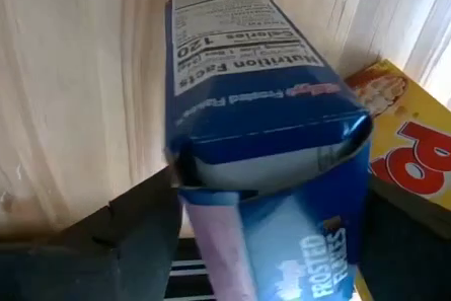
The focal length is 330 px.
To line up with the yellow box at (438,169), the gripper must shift right.
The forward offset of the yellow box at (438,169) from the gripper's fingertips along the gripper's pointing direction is 2.4 centimeters.
